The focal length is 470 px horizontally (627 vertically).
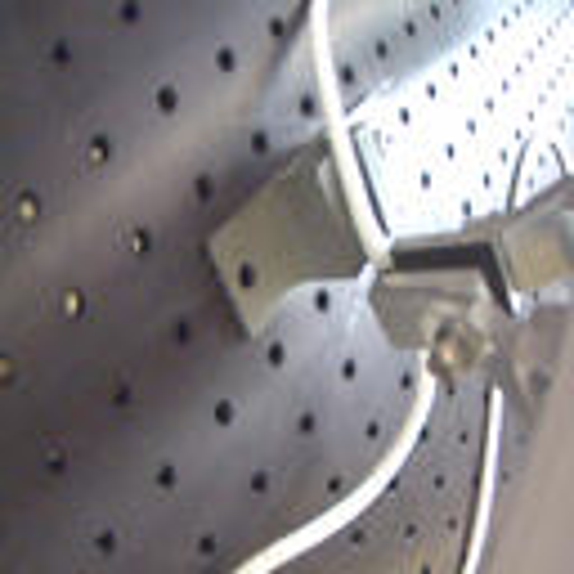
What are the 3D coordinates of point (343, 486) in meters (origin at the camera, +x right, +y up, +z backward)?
(0.021, -0.060, -0.185)

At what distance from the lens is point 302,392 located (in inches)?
6.80

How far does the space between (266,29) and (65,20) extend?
72mm

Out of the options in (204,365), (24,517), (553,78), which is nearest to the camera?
(24,517)

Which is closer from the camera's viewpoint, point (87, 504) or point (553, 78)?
point (87, 504)

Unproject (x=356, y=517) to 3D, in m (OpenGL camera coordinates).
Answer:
(0.028, -0.073, -0.190)

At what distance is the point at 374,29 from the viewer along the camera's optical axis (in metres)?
0.19

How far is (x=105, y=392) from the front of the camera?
0.431 feet

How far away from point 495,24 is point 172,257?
231 mm

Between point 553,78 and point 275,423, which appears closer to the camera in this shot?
point 275,423

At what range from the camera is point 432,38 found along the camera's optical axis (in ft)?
0.71

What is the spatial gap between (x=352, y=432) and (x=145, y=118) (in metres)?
0.12

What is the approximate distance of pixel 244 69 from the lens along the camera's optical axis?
0.16 metres

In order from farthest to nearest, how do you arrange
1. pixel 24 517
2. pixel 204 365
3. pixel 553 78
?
pixel 553 78
pixel 204 365
pixel 24 517

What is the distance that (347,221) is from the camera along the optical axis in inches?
5.73

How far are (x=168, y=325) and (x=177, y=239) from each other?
0.02m

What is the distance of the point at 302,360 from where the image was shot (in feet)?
0.57

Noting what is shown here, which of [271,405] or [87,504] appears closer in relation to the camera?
[87,504]

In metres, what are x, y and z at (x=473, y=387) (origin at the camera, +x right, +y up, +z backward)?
(0.097, -0.039, -0.238)

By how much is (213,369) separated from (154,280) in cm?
3.0

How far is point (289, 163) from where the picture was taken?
0.17 m

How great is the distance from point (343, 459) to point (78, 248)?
0.12 m

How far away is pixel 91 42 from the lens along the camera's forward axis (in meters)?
0.13
